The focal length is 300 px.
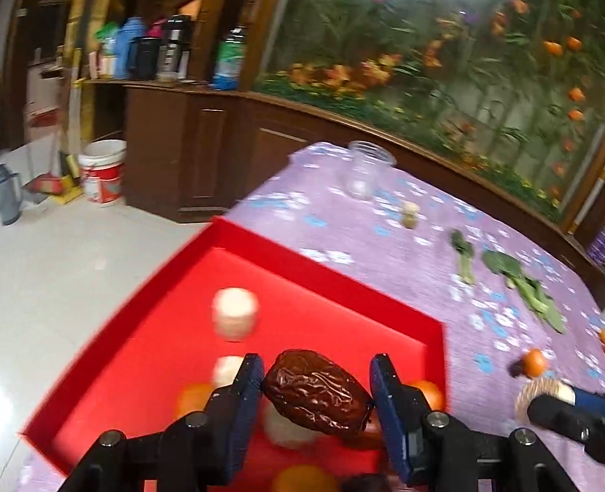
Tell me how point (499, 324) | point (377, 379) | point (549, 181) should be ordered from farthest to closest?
point (549, 181) > point (499, 324) > point (377, 379)

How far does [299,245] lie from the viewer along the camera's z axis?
346 mm

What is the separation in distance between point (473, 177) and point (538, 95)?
59.3 centimetres

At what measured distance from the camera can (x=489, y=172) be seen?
123.8 cm

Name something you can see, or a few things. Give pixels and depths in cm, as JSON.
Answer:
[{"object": "red tray", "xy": [358, 291], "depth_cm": 25.9}]

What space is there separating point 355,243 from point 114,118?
200.8 cm

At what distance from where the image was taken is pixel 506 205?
1.22m

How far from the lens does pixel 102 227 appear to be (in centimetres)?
138.1

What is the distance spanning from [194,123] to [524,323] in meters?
1.45

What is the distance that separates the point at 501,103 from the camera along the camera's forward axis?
108.4 cm

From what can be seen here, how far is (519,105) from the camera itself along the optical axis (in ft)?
3.46

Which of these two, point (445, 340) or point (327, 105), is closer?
point (445, 340)

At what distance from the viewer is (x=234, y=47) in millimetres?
1152

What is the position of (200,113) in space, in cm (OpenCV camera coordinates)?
(-48.0, -63.6, 127.4)

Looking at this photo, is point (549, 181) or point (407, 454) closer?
point (407, 454)

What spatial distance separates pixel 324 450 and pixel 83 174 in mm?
1910

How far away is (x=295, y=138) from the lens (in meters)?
1.35

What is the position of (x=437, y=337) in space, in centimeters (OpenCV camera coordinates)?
(12.4, 8.2, 24.7)
